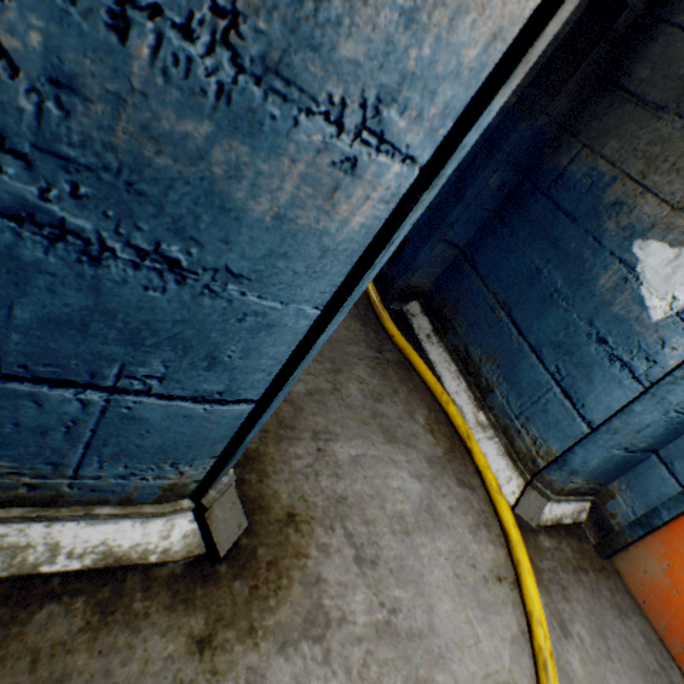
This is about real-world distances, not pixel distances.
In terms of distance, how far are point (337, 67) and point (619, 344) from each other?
2098 mm

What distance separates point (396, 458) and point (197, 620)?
115cm

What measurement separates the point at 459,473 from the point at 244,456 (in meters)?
1.21

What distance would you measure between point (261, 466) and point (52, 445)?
86cm

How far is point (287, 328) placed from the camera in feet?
3.13

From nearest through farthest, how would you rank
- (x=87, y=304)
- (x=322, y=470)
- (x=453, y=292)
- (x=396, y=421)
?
(x=87, y=304) < (x=322, y=470) < (x=396, y=421) < (x=453, y=292)

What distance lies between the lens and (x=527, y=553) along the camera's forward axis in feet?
7.31

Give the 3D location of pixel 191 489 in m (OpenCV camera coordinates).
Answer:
(-0.41, 0.41, 1.31)

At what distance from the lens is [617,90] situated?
2408 millimetres

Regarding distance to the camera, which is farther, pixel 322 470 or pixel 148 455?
pixel 322 470

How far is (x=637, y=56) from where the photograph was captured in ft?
7.69

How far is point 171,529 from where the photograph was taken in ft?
4.37

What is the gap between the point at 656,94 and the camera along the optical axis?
2.23 m

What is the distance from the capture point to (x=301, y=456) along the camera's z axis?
1.91m

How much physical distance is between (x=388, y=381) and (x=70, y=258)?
2.09 metres

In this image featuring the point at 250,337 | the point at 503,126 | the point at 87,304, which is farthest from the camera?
the point at 503,126

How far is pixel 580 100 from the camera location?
8.41 ft

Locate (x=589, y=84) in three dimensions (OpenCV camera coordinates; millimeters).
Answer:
(1444, -1494, 2507)

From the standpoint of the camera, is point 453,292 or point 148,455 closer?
point 148,455

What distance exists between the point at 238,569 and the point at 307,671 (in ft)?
1.15

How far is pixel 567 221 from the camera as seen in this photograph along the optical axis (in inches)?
98.7

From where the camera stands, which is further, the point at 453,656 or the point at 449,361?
the point at 449,361

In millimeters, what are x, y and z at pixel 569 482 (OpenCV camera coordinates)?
(1209, 743, 2309)
